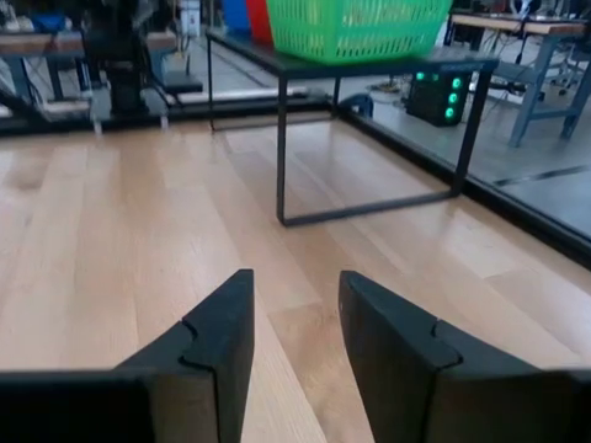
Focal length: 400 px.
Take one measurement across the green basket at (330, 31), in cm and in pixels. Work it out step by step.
Actual size ≈ 15.7 cm
Edge pixels: (272, 31), (437, 31)
Size in the image = 437 - 272 = 165 px
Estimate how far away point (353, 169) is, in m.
0.535
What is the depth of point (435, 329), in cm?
7.2
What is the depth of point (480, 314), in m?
0.304
